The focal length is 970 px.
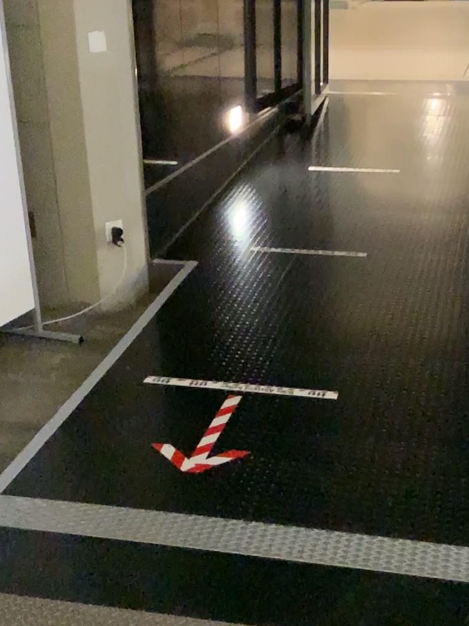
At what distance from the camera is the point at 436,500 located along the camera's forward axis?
280 centimetres

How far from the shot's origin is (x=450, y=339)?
12.8 feet

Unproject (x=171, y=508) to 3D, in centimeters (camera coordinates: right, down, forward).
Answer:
(-18, 57, 283)

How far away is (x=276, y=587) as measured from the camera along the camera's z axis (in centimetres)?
250

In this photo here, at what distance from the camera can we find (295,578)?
2527 mm

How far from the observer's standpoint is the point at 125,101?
14.5 ft

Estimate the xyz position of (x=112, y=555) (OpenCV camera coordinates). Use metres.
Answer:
(-0.33, 0.66, 2.66)

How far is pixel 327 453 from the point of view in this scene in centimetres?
307

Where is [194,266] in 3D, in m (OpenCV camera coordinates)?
(-0.19, -0.23, 4.81)

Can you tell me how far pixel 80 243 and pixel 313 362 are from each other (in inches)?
52.7

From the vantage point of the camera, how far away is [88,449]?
3.19 meters

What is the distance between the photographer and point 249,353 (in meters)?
3.86

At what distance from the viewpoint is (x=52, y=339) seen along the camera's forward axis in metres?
4.25
